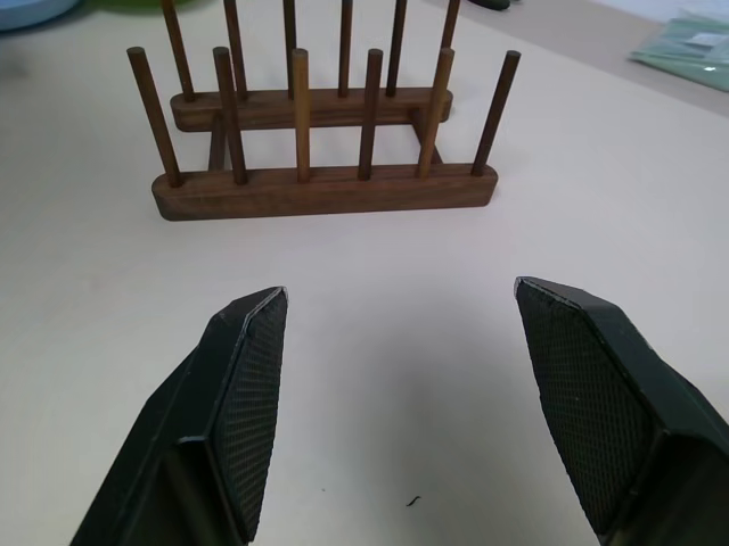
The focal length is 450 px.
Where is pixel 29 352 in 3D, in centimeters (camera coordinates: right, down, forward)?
(-13.9, 3.4, 18.7)

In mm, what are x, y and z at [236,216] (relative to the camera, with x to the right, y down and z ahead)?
(-69, -31, 249)

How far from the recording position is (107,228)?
238 mm

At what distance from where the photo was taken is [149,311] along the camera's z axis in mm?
205

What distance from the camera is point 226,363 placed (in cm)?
6.7

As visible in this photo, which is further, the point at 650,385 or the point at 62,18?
the point at 62,18

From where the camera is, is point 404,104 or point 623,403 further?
point 404,104

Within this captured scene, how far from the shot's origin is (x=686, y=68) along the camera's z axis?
423 mm

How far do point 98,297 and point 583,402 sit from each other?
20.8 cm

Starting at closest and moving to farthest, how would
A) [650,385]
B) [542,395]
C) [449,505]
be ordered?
[650,385], [542,395], [449,505]

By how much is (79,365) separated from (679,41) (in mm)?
595

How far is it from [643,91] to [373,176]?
0.290 m

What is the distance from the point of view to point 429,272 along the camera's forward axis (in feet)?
0.759

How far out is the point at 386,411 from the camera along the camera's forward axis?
0.577ft

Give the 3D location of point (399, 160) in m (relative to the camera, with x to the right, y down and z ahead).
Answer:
(0.026, -0.073, 0.293)

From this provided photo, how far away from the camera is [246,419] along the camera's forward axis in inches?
2.78

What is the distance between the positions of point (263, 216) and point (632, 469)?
0.719 feet

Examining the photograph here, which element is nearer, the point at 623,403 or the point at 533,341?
the point at 623,403

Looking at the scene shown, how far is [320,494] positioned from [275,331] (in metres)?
0.094

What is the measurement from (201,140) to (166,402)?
27.0 cm

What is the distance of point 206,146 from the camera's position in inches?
11.59

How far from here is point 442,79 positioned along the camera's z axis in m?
0.210

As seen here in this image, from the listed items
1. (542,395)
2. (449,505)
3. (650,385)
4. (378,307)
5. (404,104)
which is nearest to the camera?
(650,385)
